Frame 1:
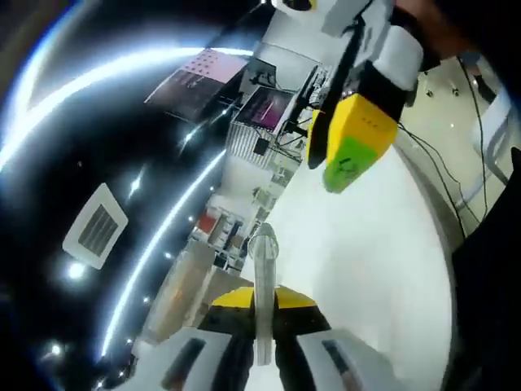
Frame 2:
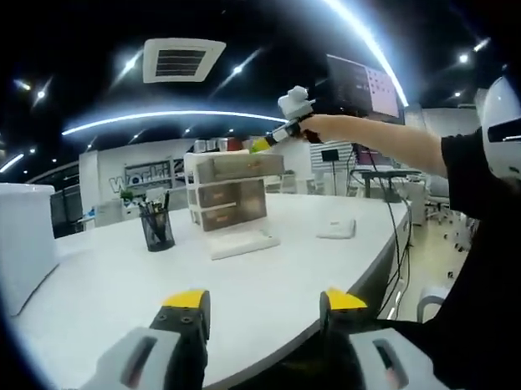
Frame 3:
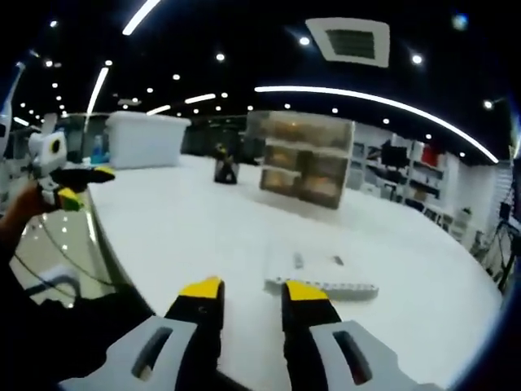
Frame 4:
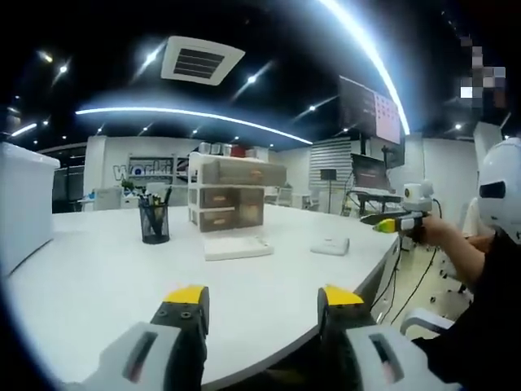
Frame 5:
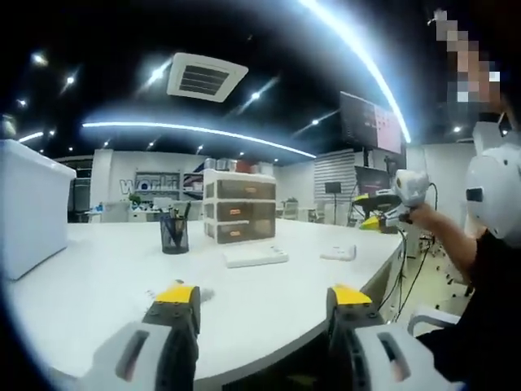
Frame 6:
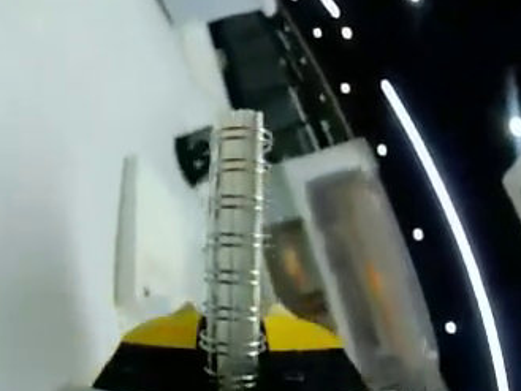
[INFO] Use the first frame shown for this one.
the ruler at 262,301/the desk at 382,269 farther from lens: The desk
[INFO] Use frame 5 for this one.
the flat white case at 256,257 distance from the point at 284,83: 285.9 centimeters
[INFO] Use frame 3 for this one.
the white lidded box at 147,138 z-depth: 61.8 centimeters
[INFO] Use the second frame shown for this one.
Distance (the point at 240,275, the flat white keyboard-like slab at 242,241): 10.9 centimeters
